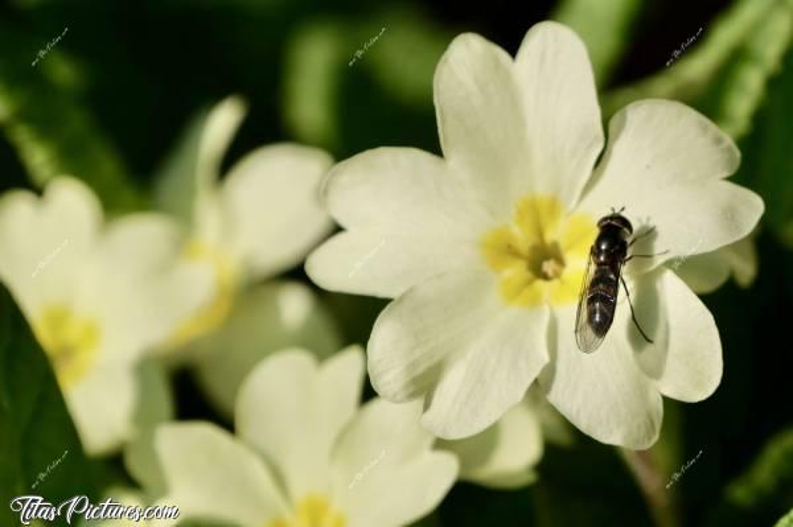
the yellow flower center at [539, 252] distance to camera:
134 mm
pixel [615, 27] distance to camera:
174 mm
the small fly distance to camera:
123 mm
pixel [82, 289] distance to camera:
154 mm
pixel [490, 367] distance to camera:
124 mm
the white primrose flower at [533, 245] distance to camera:
134 mm
viewer distance to the white petal at [558, 111]:
127 mm
true distance the white primrose flower at [533, 245] to the small fly at [605, 281]:
12 mm
